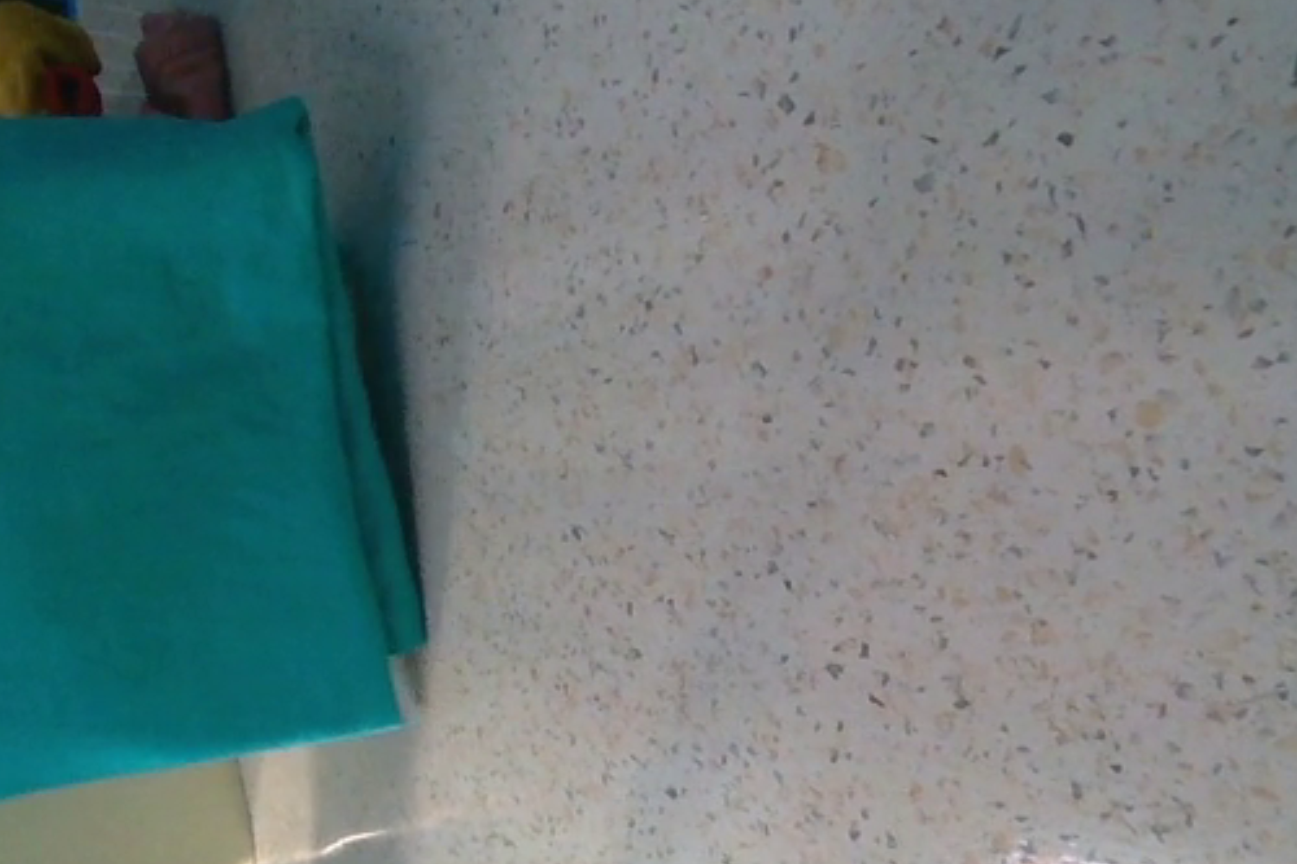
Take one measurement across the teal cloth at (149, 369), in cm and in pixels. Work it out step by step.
Physical size ~ 18.9 cm
Opposite edges: (136, 121), (172, 763)
Size in the image = sqrt((172 - 136)**2 + (763 - 121)**2) = 643 px
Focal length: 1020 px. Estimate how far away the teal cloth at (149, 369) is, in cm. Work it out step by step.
Depth = focal length * physical size / size in the image = 1020 * 18.9 / 643 = 30.0 cm
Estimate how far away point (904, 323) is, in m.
0.186
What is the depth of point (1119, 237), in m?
0.153
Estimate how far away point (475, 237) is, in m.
0.296
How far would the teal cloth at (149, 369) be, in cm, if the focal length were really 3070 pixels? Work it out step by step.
Depth = focal length * physical size / size in the image = 3070 * 18.9 / 643 = 90.2 cm
